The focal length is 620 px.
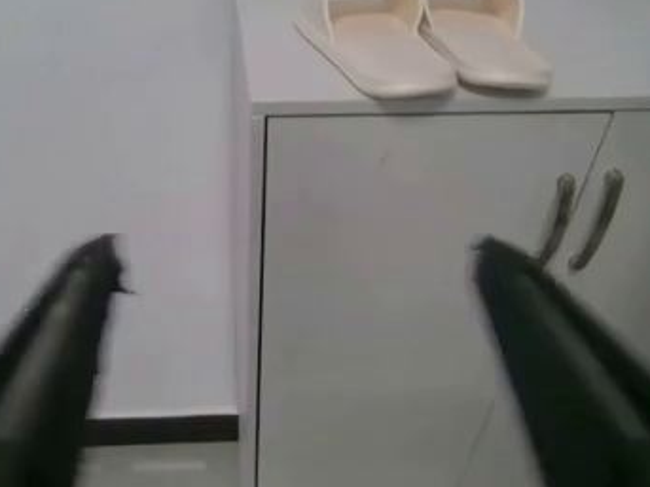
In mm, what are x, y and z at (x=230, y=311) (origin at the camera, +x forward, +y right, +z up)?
(812, -128, -91)

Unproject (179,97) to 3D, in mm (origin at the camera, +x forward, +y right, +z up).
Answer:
(636, -152, 150)

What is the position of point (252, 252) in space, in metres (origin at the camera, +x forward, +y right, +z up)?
(0.441, -0.053, -0.007)

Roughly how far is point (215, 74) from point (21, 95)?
0.197m

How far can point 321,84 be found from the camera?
403mm

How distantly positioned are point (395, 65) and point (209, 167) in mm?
331

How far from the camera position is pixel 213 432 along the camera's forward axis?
3.107 ft

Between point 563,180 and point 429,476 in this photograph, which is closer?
point 563,180

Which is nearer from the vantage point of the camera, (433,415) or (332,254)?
(332,254)

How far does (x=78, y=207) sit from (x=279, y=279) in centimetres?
34.0

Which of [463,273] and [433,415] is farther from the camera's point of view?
[433,415]

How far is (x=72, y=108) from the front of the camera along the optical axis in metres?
0.621

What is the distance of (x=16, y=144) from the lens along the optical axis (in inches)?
24.76

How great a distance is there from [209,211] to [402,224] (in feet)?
1.066

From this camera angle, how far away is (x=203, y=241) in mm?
741

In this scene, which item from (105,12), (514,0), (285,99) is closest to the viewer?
(285,99)

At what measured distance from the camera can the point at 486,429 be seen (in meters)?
0.641

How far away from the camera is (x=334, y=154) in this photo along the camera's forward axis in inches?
16.10

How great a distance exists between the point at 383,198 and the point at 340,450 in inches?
12.13

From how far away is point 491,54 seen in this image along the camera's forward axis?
1.420 ft

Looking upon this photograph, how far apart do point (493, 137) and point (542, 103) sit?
0.036 meters

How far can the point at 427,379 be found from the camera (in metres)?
0.576

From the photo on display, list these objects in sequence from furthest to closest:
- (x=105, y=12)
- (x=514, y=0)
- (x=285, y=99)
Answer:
1. (x=105, y=12)
2. (x=514, y=0)
3. (x=285, y=99)
